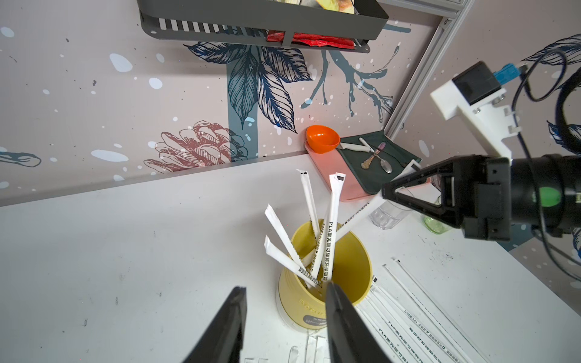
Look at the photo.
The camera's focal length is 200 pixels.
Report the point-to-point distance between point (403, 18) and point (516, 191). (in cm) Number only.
63.2

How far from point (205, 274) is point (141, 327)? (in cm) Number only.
10.9

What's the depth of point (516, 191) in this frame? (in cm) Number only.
17.2

